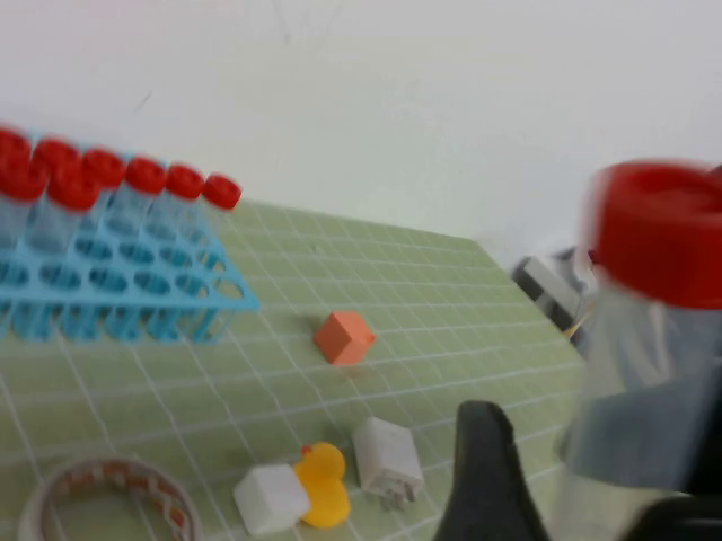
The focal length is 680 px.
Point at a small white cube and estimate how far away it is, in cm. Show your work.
Position in the image: (272, 498)
Endpoints: (240, 510), (302, 485)
Apparent span = √((302 - 240)² + (510 - 485)²) = 67 px
True span ≈ 4.3 cm
Depth = focal length × true span / apparent span = 680 × 4.3 / 67 = 43.6 cm
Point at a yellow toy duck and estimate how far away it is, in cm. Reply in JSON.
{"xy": [319, 470], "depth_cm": 48.7}
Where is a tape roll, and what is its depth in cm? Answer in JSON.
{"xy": [133, 476], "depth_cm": 42.6}
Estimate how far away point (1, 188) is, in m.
0.428
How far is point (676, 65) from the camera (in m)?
1.143
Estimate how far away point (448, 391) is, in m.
0.763
